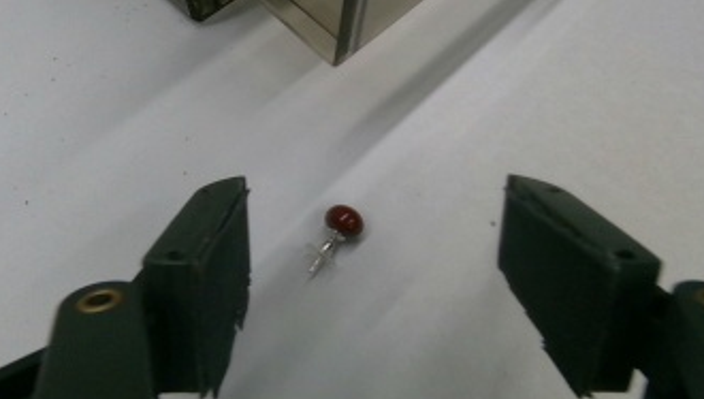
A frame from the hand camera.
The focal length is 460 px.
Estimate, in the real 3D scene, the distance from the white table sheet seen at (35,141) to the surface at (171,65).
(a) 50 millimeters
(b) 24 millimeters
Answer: (a) 50 millimeters
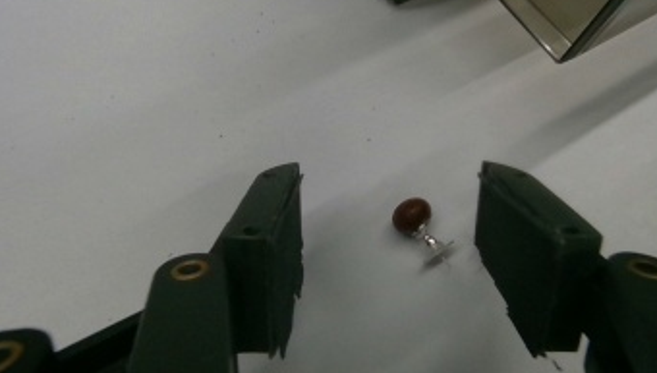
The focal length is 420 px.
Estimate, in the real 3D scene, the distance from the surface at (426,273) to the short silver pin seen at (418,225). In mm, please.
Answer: 14 millimeters.
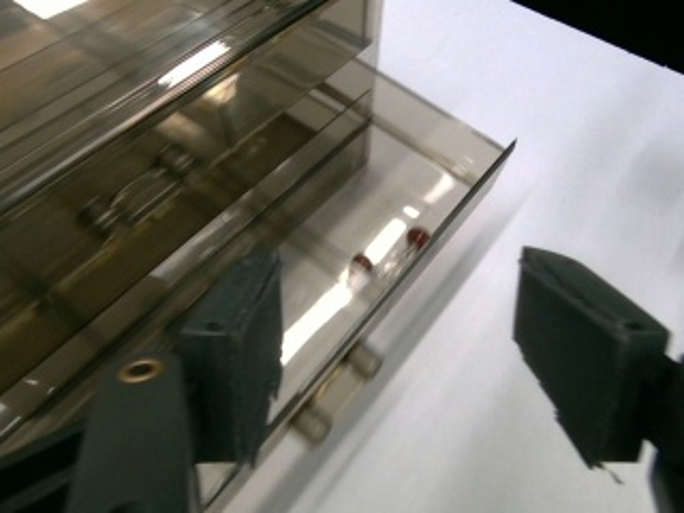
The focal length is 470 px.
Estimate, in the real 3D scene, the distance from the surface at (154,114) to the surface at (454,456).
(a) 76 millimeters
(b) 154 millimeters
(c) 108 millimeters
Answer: (b) 154 millimeters
